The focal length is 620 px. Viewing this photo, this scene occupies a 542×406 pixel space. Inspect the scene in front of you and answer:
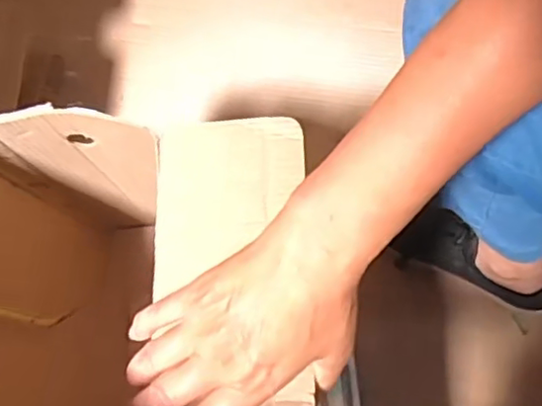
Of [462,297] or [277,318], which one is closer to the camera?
[277,318]

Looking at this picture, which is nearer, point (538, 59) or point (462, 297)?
point (538, 59)

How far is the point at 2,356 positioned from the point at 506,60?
19.17 inches

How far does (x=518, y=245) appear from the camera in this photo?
0.550 m

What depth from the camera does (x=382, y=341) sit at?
706mm

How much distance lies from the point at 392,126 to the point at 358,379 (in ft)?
1.530

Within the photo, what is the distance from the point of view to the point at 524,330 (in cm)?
68.9

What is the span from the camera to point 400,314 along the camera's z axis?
2.323 ft

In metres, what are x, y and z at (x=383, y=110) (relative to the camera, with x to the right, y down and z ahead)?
(0.056, -0.046, 0.298)

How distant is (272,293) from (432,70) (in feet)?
0.448

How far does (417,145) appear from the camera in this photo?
0.961 feet

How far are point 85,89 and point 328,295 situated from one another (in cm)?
66.6

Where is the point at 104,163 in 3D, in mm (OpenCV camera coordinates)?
(-131, -33, 518)

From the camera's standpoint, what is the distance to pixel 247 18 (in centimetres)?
85.3

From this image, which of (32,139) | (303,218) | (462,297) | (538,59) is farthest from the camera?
(462,297)

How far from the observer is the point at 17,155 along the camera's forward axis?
1.572ft

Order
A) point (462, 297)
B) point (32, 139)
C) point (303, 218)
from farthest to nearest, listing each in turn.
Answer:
point (462, 297), point (32, 139), point (303, 218)

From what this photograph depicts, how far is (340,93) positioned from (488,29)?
0.535 m

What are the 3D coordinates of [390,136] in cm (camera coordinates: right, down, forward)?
(5.8, -3.2, 29.4)

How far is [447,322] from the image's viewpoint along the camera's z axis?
2.309 feet

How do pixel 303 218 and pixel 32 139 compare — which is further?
pixel 32 139

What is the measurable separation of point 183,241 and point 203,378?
102 millimetres

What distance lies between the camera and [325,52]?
0.818 metres
